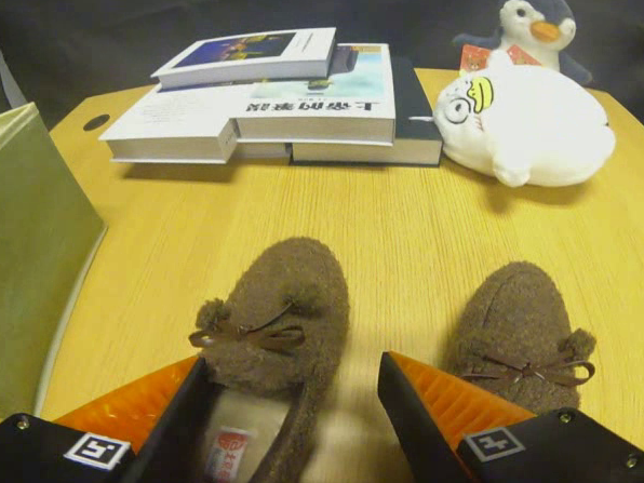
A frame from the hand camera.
Query: Please tell me the depth of the wooden table @ (390,222) as seen from the camera. (in inches) Digits only.
Result: 12.0
Query: Find the real distance, not the image one, between the spot at (467,277) and the spot at (238,44). (in inches) Digits only.
Result: 18.1
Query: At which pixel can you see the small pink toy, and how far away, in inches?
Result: not in this picture
Query: Where in the image do you see the white plush toy, and how far from the camera (in inches)?
Result: (525,125), 10.5 in
Query: Point to the penguin plush, then give the depth in inches.
Result: (532,27), 10.9 in
